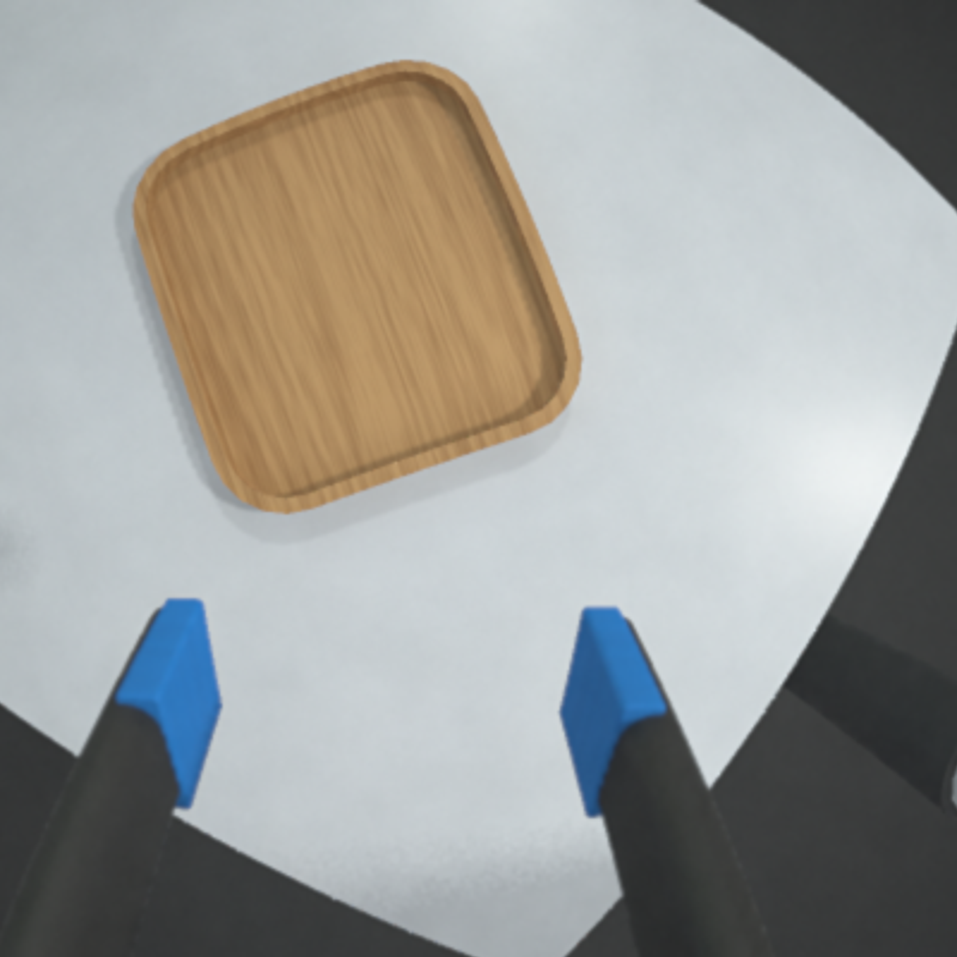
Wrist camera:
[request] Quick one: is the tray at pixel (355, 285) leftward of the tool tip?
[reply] yes
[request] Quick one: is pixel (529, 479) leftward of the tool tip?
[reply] no
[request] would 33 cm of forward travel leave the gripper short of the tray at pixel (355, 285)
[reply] no
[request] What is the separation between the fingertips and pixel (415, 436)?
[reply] ~7.9 in
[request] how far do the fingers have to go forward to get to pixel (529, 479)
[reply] ~7.7 in
